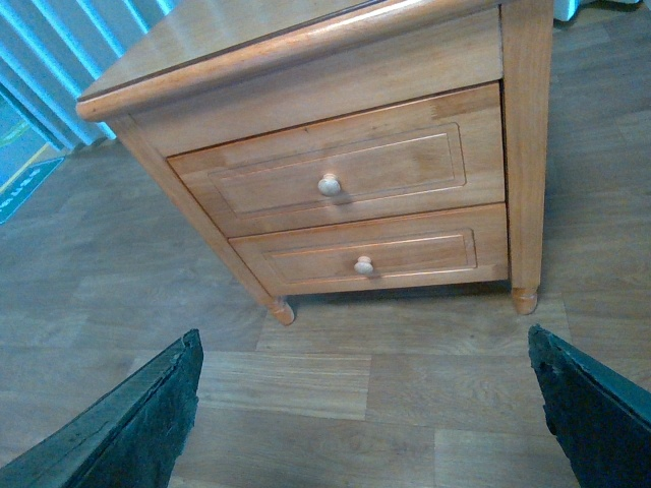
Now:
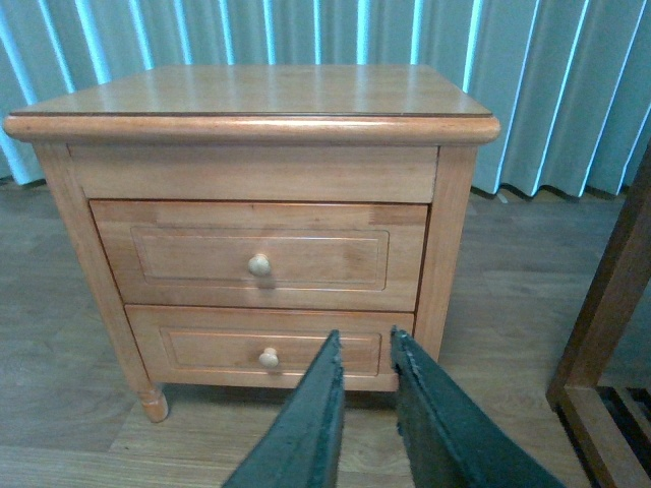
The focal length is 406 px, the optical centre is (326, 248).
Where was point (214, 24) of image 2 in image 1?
out of view
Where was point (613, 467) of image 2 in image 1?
out of view
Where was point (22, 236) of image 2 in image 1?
[153, 179]
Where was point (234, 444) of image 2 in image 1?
[354, 338]
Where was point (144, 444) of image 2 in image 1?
[281, 343]
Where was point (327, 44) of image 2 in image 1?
out of view
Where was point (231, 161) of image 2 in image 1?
[271, 90]
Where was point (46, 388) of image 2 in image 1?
[200, 306]
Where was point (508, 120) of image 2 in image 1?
out of view
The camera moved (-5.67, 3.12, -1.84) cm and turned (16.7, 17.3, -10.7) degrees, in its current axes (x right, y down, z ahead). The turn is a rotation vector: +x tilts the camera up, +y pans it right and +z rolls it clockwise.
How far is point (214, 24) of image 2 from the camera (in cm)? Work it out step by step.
Match in image 1: out of view, so can't triangulate
Estimated depth ≈ 120.9 cm
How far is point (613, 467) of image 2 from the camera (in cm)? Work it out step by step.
Match in image 1: out of view, so can't triangulate
Estimated depth ≈ 52.9 cm
